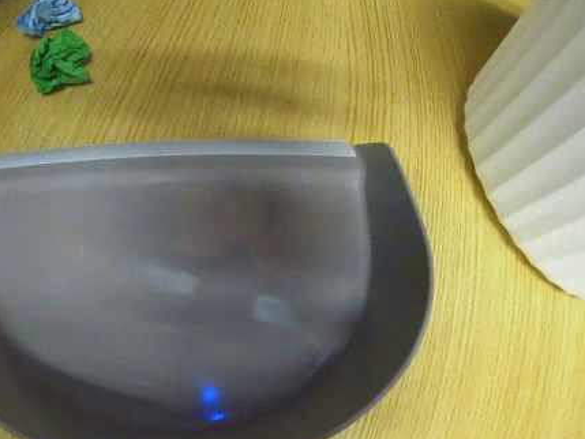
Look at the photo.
[request] Tell me the distance from the viewpoint to the spot at (187, 281). (Unit: inches) A rough figure will do.
[reply] 7 inches
[request] How far is the spot at (180, 357) from where the picture was taken (inches)? A rough figure will do.
[reply] 6 inches
[request] How far into the scene is the spot at (368, 64), counting from the camera (inches)? A rough figure will do.
[reply] 10 inches
[request] Where along the depth axis is the spot at (452, 90), counting from the camera (inches)? A rough figure will do.
[reply] 10 inches
[request] If I'm looking through this camera, how far away is the spot at (62, 48) (inches)? A rough figure will do.
[reply] 8 inches
